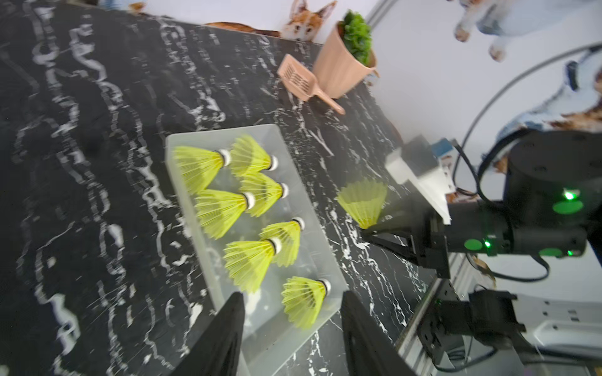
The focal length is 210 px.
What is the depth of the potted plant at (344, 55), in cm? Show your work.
Real span: about 12.2 cm
Endpoints: (326, 39), (366, 75)
Span in the image = sqrt((366 - 326)^2 + (75 - 39)^2) = 54 px
Distance = focal length * real span / span in the image = 210 * 12.2 / 54 = 47.4 cm
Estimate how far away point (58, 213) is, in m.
0.227
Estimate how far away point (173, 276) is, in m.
0.260
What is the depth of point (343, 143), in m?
0.540
